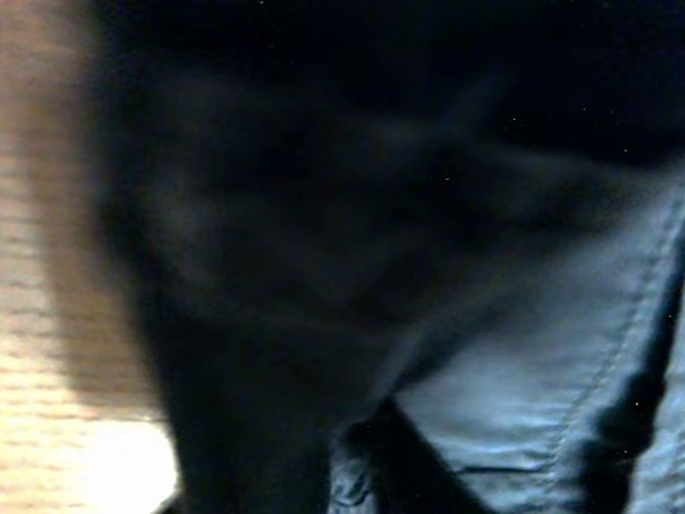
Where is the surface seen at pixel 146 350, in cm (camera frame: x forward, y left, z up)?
(8.8, 3.8, -1.8)

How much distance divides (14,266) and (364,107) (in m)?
0.068

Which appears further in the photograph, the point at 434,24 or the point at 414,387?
the point at 414,387

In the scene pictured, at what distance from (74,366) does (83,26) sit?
0.198 ft

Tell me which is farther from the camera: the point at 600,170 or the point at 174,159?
the point at 600,170

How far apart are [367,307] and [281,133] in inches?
1.56

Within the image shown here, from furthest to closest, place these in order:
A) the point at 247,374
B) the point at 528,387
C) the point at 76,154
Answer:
1. the point at 528,387
2. the point at 247,374
3. the point at 76,154

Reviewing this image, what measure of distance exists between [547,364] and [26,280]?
118 mm

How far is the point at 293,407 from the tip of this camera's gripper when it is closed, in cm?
0.7

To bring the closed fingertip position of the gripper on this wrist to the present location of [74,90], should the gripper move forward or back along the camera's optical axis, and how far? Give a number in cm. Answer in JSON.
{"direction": "back", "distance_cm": 2.4}

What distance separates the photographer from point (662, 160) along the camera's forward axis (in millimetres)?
105

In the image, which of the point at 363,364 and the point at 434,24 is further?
the point at 363,364

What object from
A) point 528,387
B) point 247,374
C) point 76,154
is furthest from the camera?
point 528,387

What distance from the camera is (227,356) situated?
9.4 cm

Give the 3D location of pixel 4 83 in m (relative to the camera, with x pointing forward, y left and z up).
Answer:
(0.070, 0.053, 0.027)

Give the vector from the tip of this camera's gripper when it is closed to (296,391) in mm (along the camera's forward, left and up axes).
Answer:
(5, 5, 5)

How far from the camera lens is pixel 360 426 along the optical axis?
0.105 metres

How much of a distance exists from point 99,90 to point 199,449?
0.237ft

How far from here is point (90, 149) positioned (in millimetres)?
75

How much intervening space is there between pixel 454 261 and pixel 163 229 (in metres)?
0.059

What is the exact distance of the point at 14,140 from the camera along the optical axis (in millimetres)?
72

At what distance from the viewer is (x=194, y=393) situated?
0.093m

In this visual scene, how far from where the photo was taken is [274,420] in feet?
0.322

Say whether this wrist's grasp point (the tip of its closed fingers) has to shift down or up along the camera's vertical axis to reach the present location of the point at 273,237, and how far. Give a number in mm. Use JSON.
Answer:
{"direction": "up", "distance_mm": 38}

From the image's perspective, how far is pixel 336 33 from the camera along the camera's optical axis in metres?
0.077

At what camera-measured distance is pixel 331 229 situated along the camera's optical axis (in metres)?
0.090

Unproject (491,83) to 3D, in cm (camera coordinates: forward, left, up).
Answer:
(8.8, -2.8, 3.2)
